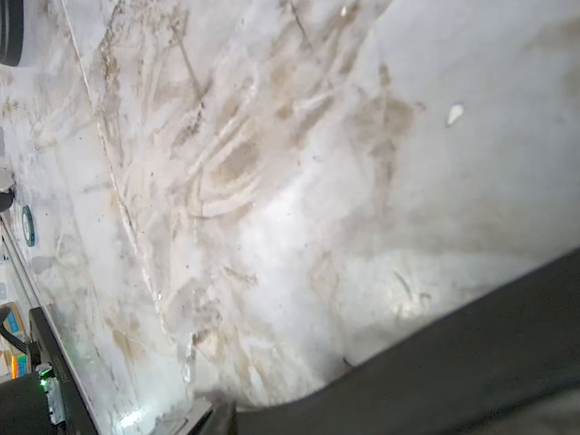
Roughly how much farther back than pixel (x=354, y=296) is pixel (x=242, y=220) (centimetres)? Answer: 3.1 centimeters
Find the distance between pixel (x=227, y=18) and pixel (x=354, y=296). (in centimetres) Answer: 9.1 centimeters
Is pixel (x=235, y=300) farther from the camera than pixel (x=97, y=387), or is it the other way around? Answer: Pixel (x=97, y=387)
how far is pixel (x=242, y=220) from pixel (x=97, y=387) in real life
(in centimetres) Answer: 23.3 centimeters
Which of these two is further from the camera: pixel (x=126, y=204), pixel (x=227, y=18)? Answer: Pixel (x=126, y=204)
